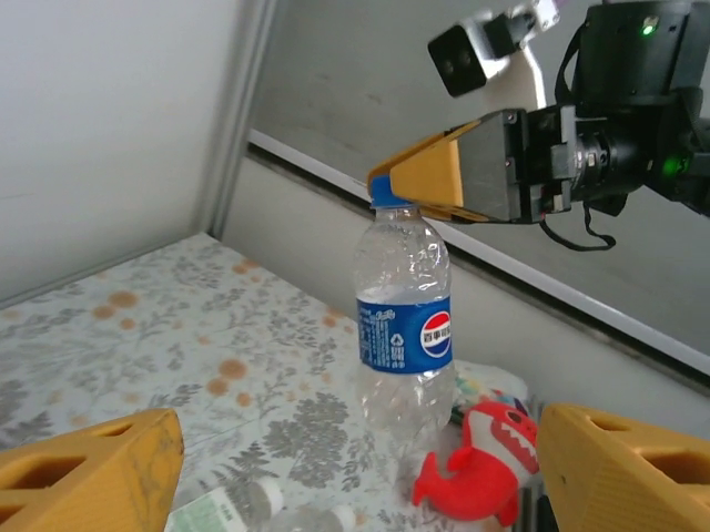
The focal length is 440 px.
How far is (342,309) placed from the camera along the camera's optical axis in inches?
38.11

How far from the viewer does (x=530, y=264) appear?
0.776m

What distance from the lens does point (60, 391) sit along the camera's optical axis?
19.50 inches

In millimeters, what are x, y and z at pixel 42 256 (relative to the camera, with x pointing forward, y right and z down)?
(640, -455, -14)

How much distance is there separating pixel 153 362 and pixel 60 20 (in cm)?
43.1

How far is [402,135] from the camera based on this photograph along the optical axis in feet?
2.586

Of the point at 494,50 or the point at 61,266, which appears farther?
the point at 61,266

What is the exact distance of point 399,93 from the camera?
0.765 meters

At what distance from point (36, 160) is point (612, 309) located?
0.906 m

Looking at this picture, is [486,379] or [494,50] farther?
[486,379]

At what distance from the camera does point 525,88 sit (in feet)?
0.891

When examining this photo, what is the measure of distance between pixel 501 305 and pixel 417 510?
41.9cm

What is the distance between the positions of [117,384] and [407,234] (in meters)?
0.456

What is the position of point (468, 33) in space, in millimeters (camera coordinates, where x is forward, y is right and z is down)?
(256, 70, -137)

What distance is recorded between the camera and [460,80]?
277 mm

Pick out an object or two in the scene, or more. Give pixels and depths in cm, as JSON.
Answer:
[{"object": "upright Pepsi bottle", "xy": [405, 333], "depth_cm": 24.4}]

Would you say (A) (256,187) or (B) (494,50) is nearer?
(B) (494,50)

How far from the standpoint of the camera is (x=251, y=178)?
949 millimetres
